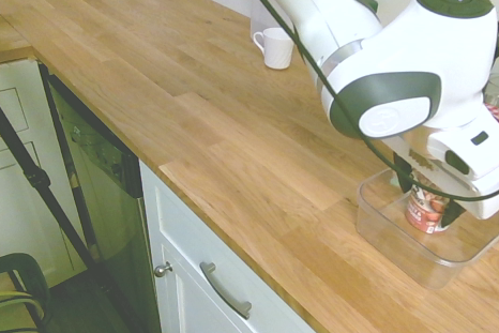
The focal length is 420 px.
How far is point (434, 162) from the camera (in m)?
0.520
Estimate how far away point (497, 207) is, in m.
0.483
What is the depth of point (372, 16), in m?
0.454
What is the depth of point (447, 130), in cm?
44.6
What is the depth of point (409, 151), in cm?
55.7
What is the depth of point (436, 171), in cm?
52.6
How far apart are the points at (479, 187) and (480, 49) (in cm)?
15.6
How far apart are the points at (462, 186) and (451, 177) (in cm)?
1.7
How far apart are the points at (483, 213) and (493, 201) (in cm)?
2.0
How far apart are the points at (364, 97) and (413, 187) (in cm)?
32.1
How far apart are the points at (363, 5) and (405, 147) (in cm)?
19.6
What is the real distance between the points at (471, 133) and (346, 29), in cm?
17.6
